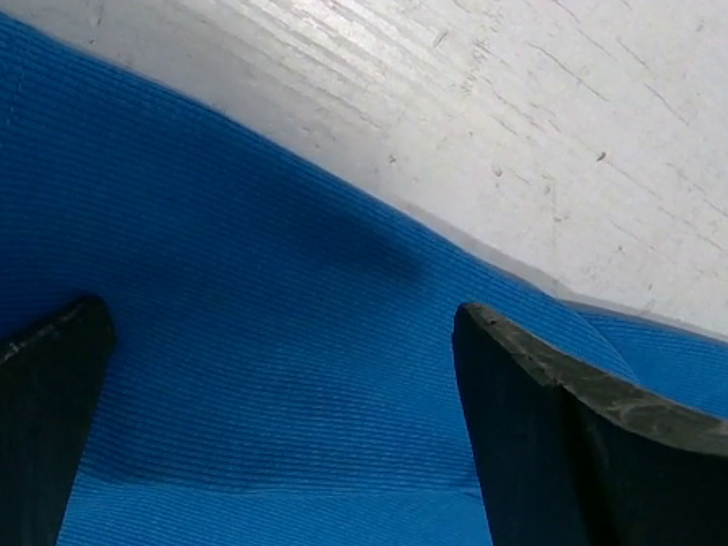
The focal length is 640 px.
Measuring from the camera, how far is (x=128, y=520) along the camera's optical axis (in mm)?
173

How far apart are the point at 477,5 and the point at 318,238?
0.067 meters

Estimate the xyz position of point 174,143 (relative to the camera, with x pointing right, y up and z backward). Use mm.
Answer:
(-41, 28, -133)

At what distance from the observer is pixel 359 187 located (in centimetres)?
16.1

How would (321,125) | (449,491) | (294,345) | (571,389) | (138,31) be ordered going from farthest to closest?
(449,491), (294,345), (321,125), (138,31), (571,389)

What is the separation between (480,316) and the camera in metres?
0.134

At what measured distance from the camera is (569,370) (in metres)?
0.102

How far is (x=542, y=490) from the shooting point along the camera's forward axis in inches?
3.91

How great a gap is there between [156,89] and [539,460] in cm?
9.9

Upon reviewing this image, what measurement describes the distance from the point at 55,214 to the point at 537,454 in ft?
0.338

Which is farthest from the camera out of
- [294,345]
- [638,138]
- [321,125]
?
[638,138]

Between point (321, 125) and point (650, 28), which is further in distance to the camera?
point (650, 28)

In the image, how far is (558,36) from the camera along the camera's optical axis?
0.163 metres

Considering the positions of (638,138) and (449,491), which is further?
(449,491)

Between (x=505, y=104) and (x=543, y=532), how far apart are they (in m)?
0.107

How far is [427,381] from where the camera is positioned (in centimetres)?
19.7

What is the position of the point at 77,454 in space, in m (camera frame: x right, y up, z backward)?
(-0.060, -0.038, -0.129)

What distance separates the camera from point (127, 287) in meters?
0.143

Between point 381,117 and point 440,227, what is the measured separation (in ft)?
0.125

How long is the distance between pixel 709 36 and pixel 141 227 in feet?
0.531

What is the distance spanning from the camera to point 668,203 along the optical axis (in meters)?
0.209

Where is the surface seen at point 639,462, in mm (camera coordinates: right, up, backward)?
(29, -20, -71)
